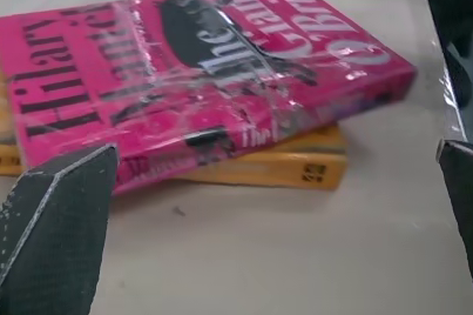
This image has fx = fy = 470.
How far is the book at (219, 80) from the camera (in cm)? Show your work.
Real size ≈ 22.4 cm
Edge pixels: (12, 111), (397, 54)
Apparent size = √((397 - 12)² + (111 - 54)²) = 389 px
Distance from the camera = focal length × real size / apparent size = 470 × 22.4 / 389 = 27.1 cm
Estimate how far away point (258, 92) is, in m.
0.257
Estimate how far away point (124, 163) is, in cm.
21.6
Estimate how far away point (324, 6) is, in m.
0.348
